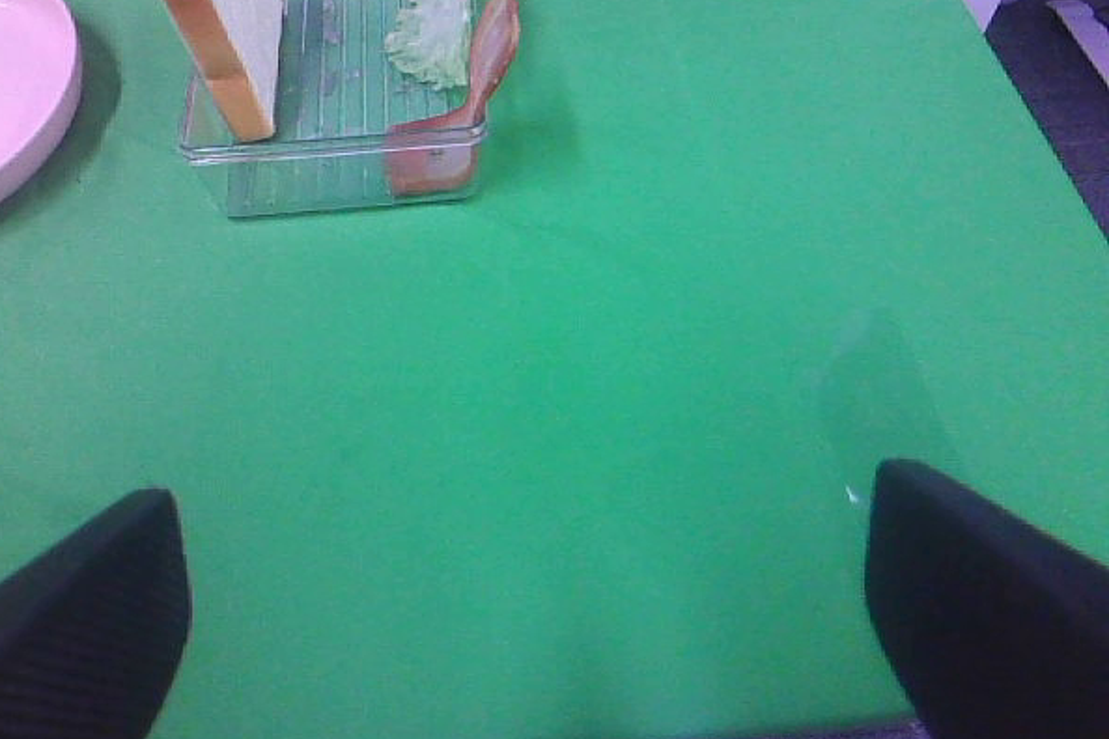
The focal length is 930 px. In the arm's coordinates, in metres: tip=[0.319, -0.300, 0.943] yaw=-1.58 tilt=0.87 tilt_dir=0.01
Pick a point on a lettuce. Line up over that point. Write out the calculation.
Lettuce: at (426, 45)
Spot straight below the gripper: (510, 711)
Offset right in the image ≈ -0.042 m
Offset up in the image ≈ 0.328 m
Image right, in the arm's axes = (cos(yaw), sin(yaw)) = (cos(-1.58), sin(-1.58)) = (-0.009, -1.000)
Image up, in the arm's axes = (-sin(yaw), cos(yaw)) = (1.000, -0.009)
Move = offset right × image right + offset up × image up = -0.042 × (-0.009, -1.000) + 0.328 × (1.000, -0.009) = (0.328, 0.039) m
New position = tip + move = (0.319, -0.300) + (0.328, 0.039) = (0.647, -0.261) m
Length of the move = √(0.328² + 0.039²) = 0.330 m
Lined up to begin with (within 0.02 m)? 0.330 ≥ 0.02, so no
